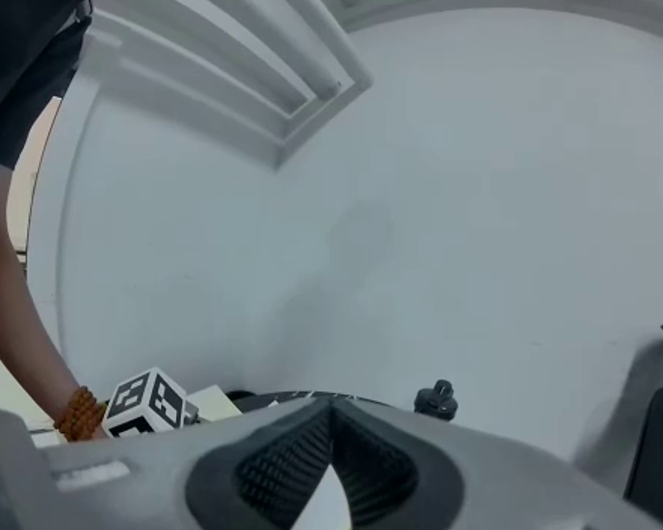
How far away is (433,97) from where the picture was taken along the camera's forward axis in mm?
820

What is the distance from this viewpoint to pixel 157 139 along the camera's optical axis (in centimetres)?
75.8

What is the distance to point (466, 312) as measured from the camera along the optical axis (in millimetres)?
698

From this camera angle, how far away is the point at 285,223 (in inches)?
46.61

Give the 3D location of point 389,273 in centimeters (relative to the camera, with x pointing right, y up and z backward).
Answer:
(22.4, -3.0, -86.1)

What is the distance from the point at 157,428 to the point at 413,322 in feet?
2.613

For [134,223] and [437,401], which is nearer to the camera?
[437,401]

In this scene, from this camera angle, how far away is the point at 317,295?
1032 mm

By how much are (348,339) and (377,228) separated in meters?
0.478

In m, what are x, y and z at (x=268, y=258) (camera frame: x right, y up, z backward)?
(-0.346, 0.041, -1.233)

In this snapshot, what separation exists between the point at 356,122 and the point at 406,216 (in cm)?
54.7

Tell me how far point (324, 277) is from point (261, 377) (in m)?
0.727

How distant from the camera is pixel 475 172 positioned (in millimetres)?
723

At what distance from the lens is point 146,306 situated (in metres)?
0.817

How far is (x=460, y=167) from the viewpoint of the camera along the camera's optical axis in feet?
2.470

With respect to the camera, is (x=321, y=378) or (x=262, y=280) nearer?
(x=321, y=378)

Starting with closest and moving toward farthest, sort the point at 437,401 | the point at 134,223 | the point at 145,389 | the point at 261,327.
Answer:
1. the point at 145,389
2. the point at 437,401
3. the point at 134,223
4. the point at 261,327

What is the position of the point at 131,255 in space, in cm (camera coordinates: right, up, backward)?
(-81.4, 5.9, -75.1)

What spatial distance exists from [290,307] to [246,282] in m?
0.326

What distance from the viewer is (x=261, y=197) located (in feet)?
4.078

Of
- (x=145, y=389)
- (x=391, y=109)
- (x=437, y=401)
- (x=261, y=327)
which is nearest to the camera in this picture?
(x=145, y=389)

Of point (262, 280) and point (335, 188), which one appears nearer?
point (335, 188)

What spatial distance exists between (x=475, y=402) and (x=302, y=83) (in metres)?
1.709
